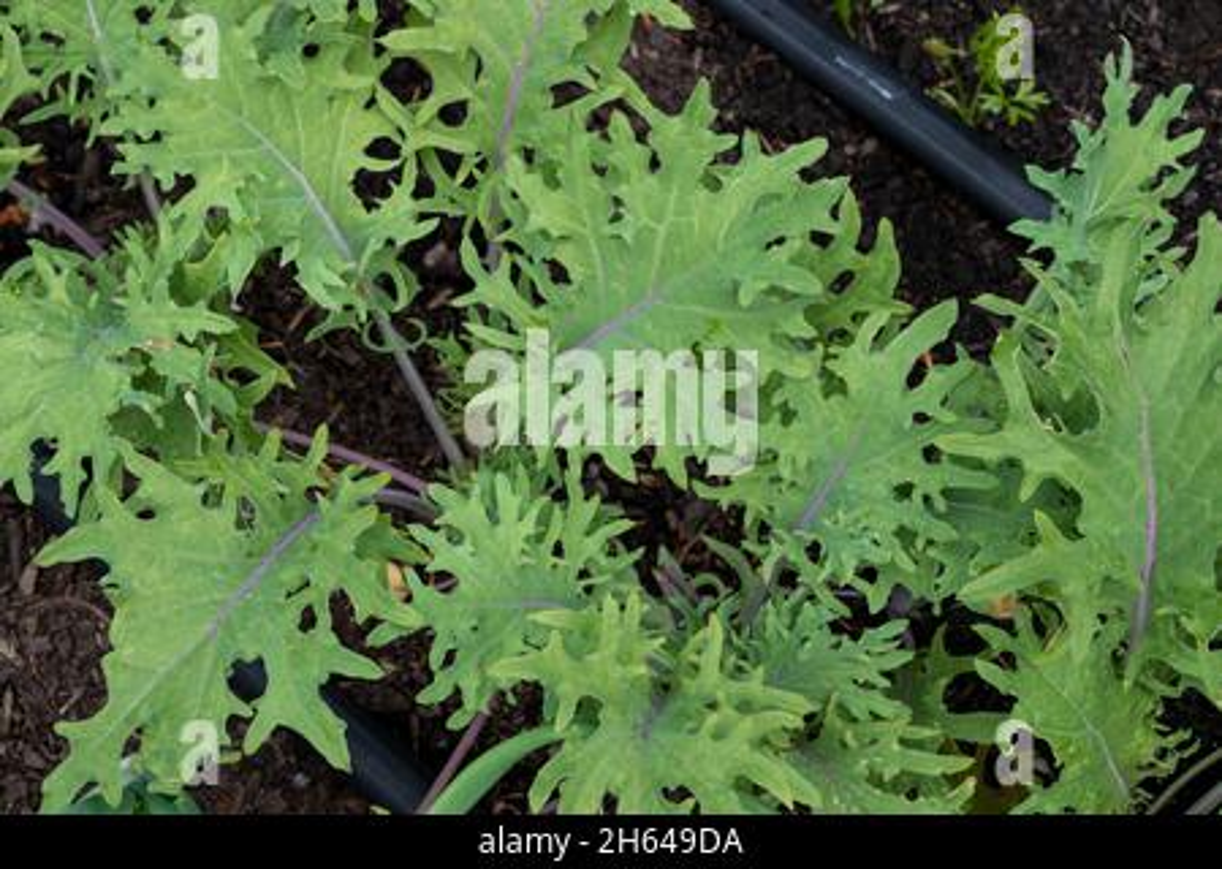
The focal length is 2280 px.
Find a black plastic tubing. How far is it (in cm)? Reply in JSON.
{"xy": [248, 682], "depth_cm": 87.1}
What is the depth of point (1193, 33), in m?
0.981
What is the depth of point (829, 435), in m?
0.753
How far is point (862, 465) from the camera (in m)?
0.754
